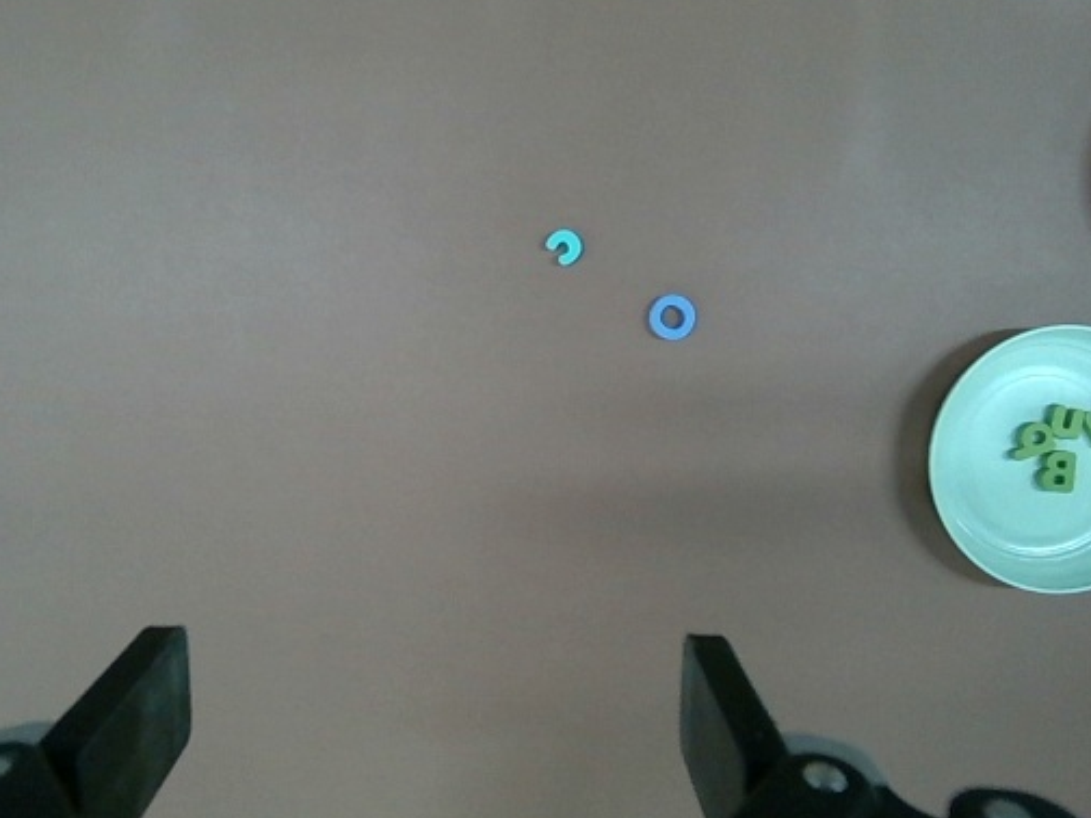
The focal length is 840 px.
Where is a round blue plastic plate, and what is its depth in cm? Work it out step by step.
Position in the image: (1048, 542)
Endpoints: (1052, 327), (1052, 591)
Apparent size = 591 - 327 = 264 px
True size ~ 19.7 cm
Distance = focal length * true size / apparent size = 840 * 19.7 / 264 = 62.7 cm
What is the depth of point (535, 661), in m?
0.633
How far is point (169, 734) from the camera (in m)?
0.143
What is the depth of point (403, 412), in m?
0.622
